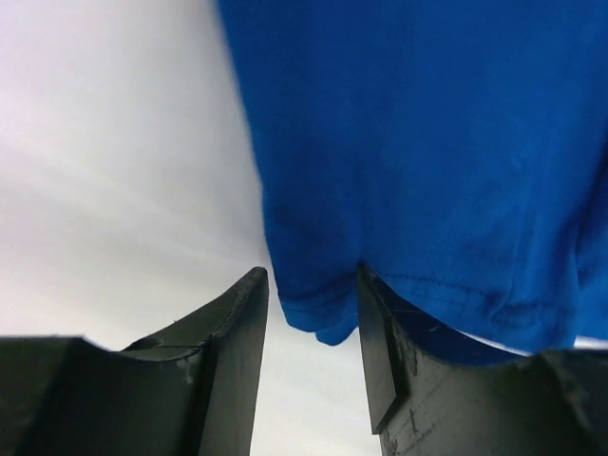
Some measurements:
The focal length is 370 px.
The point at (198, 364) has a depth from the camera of 6.3 centimetres.
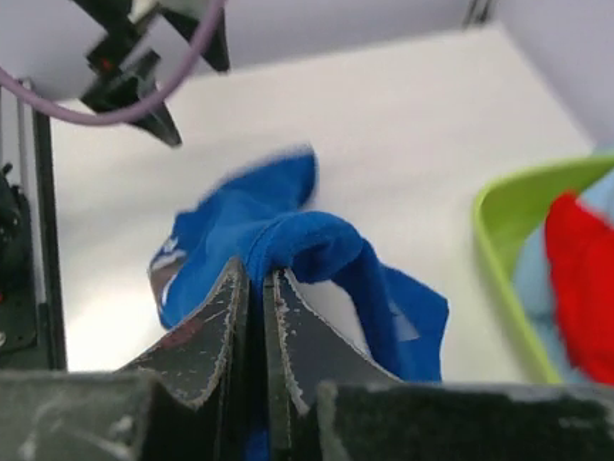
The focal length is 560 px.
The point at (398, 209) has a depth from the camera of 68.6 centimetres.
